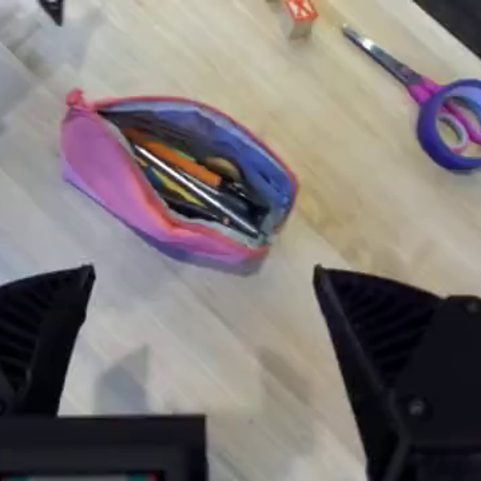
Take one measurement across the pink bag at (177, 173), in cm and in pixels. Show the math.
Real size ≈ 22.0 cm
Edges: (61, 143), (293, 204)
Size in pixels = √((293 - 61)² + (204 - 143)²) = 240 px
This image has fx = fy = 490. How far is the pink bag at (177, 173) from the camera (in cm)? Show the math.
Distance = focal length · real size / size in pixels = 490 · 22.0 / 240 = 44.9 cm
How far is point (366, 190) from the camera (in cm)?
52.3
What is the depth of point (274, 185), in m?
0.455
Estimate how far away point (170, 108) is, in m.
0.407
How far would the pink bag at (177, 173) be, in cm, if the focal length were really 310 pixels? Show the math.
Distance = focal length · real size / size in pixels = 310 · 22.0 / 240 = 28.4 cm
